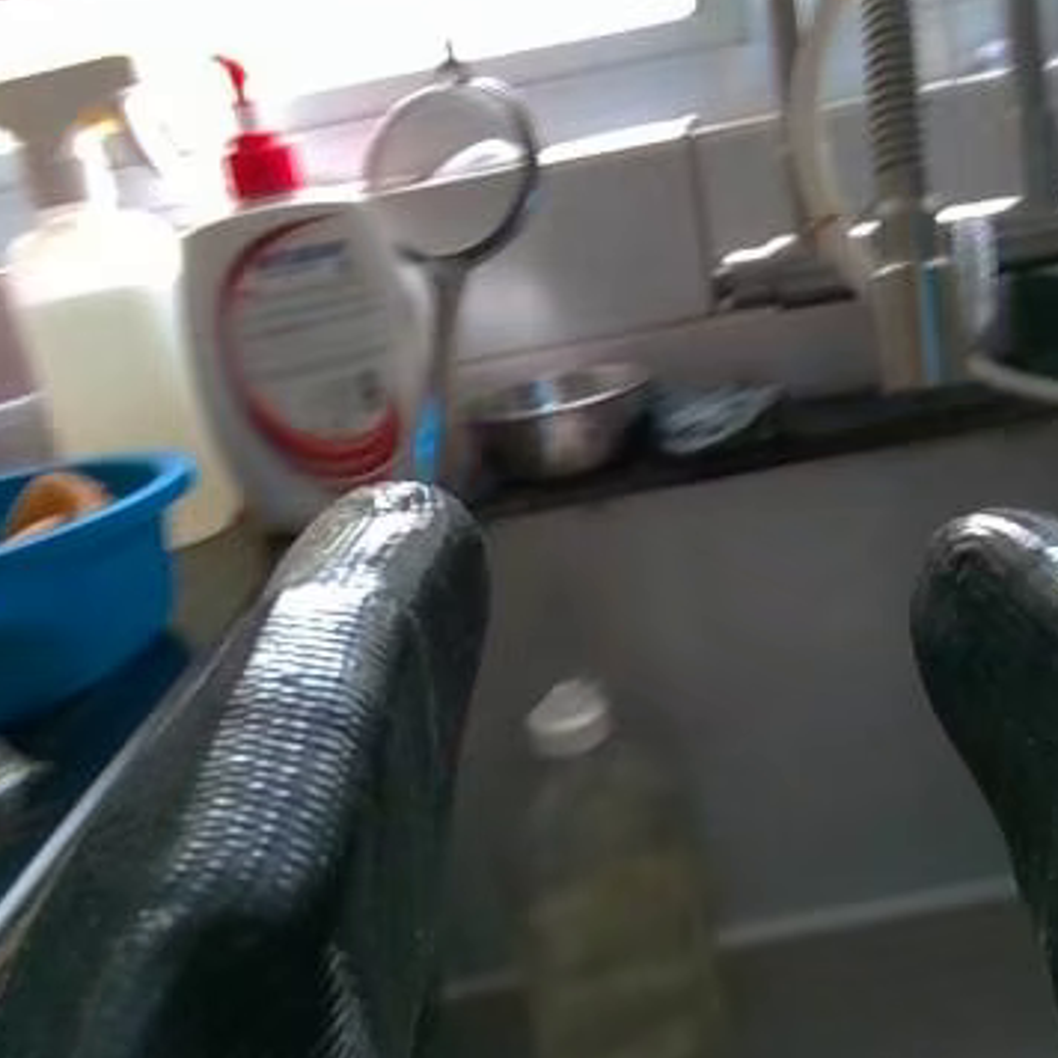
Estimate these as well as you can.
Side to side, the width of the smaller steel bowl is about 72 mm.
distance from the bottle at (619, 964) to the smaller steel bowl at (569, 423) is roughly 223 mm
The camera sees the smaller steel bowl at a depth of 494 mm.
